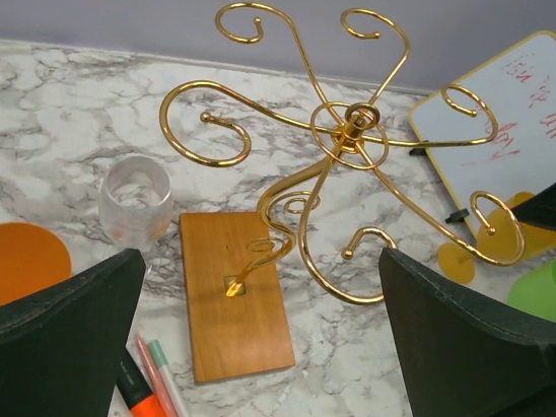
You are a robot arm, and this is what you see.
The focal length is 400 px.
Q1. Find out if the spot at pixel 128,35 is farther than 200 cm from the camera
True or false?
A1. False

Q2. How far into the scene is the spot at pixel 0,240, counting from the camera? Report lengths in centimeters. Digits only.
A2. 30.9

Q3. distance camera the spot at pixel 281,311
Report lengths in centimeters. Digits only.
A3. 50.6

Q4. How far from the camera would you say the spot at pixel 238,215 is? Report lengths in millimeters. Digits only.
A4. 554

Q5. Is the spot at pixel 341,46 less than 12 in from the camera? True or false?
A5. False

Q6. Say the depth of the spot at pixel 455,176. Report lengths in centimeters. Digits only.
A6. 72.2

